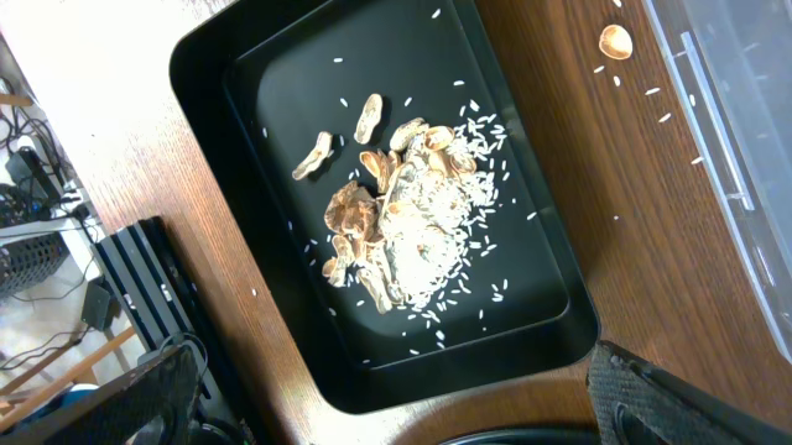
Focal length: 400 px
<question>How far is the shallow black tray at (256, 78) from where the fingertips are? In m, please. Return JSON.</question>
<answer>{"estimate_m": 0.247}</answer>
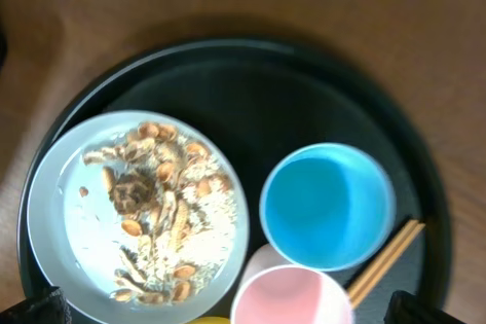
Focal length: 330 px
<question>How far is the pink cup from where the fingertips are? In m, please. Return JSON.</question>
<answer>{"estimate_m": 0.186}</answer>
